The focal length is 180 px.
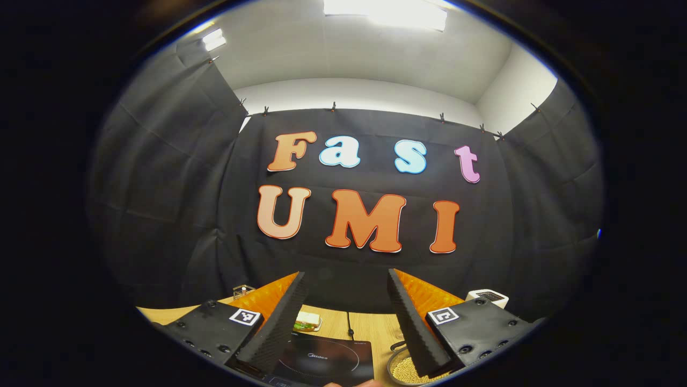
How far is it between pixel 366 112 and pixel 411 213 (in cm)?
92.0

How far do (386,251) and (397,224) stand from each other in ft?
0.552

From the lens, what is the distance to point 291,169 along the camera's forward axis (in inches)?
40.26

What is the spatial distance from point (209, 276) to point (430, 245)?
127.4cm

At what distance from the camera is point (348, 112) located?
1184 millimetres

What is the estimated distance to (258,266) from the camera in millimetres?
837

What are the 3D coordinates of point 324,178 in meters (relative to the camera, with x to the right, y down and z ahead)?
(-0.103, -0.112, 0.971)

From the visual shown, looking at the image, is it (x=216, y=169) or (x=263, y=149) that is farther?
(x=263, y=149)

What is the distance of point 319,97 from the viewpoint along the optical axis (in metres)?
2.010

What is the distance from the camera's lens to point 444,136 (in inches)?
40.75

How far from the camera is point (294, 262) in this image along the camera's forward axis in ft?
2.679

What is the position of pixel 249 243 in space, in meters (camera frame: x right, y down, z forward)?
(-0.556, 0.320, 0.882)

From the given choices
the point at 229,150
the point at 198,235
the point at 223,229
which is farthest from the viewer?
the point at 229,150

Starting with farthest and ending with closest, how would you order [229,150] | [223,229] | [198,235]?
1. [229,150]
2. [223,229]
3. [198,235]

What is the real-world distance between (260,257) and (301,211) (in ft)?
1.313

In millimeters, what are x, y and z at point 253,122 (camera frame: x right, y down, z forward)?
(-772, -712, 1204)

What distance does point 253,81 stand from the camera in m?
2.108

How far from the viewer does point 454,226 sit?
801 mm

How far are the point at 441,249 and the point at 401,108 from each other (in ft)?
6.682

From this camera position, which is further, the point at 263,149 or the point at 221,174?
the point at 263,149

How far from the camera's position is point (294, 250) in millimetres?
838

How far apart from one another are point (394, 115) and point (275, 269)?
142.4cm
